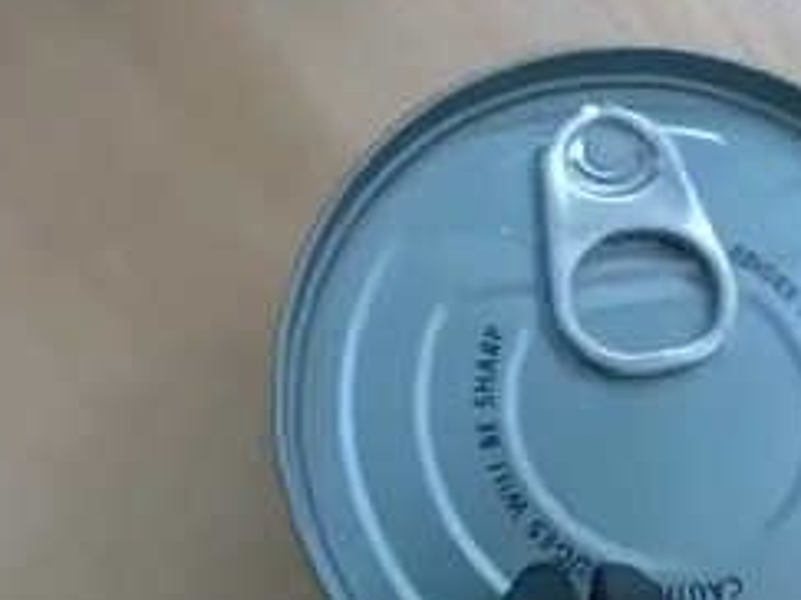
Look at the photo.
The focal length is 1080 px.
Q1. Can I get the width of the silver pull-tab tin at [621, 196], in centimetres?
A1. 1.9

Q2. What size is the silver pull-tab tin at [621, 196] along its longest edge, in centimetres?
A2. 3.3

